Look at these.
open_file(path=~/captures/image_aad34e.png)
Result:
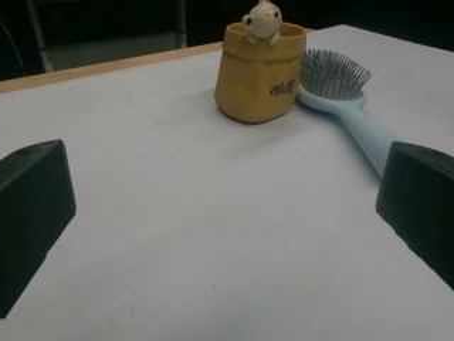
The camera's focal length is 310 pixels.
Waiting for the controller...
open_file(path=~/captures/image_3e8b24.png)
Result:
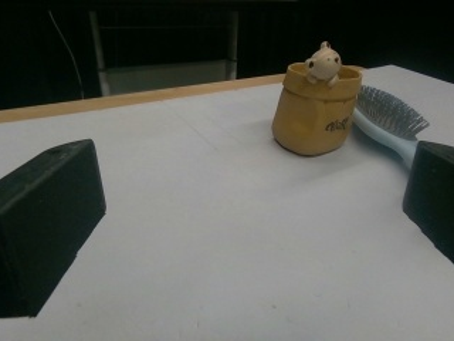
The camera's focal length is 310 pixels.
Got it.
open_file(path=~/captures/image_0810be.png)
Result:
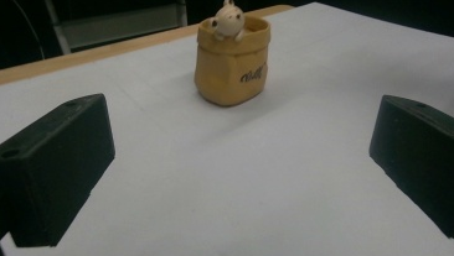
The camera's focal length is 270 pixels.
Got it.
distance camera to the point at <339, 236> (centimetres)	17.8
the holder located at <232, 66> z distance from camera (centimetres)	26.4
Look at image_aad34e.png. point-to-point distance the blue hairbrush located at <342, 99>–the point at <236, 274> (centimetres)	21.8
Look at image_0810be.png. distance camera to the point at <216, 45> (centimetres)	25.6
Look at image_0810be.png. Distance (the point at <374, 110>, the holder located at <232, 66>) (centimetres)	16.4
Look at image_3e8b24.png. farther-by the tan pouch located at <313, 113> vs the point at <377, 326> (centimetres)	12.5
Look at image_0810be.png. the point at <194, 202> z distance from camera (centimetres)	19.8
